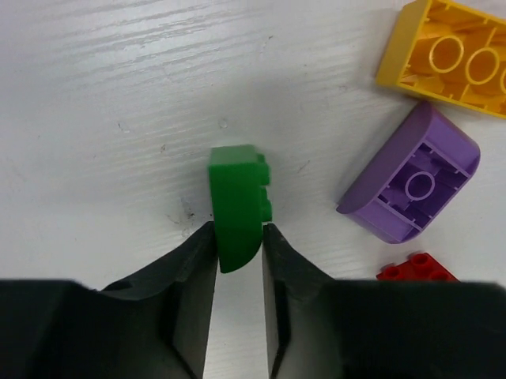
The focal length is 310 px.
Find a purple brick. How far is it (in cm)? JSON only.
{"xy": [429, 158], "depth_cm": 13.0}
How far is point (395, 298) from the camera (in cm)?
3.3
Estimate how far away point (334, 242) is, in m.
0.162
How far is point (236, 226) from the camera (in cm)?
12.4
